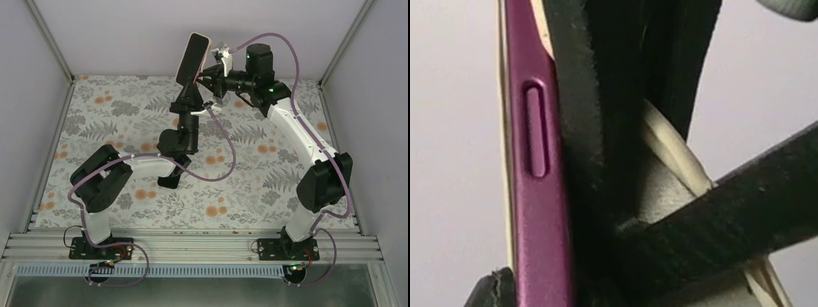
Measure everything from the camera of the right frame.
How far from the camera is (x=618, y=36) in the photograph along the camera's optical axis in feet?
0.262

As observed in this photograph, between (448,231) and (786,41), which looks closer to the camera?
(786,41)

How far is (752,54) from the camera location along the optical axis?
1.447 feet

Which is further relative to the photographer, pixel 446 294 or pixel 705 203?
pixel 446 294

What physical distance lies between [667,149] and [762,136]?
379 mm

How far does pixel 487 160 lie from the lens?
0.488 meters

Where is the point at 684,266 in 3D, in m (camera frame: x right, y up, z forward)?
(0.009, -0.015, 0.084)

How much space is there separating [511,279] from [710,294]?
0.028 m

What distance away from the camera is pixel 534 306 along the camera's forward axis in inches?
3.21

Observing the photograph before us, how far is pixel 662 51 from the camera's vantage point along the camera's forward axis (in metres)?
0.097

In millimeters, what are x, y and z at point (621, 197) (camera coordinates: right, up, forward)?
(1, -6, 93)

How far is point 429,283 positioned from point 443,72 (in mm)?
188

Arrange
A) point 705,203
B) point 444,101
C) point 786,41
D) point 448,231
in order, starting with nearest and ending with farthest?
point 705,203, point 786,41, point 444,101, point 448,231

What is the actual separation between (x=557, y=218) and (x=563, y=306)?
0.46 inches

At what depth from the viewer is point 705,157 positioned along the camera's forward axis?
47.1 centimetres

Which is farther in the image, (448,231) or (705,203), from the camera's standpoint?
(448,231)

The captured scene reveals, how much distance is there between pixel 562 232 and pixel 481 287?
1.3 cm

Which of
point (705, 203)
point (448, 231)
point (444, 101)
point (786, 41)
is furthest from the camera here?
point (448, 231)

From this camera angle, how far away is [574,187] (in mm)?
93

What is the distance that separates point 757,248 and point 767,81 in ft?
1.273

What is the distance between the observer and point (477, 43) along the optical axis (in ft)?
1.525

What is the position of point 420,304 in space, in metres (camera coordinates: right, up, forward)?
(-0.172, -0.133, 0.540)

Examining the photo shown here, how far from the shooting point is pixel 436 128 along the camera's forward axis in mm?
492
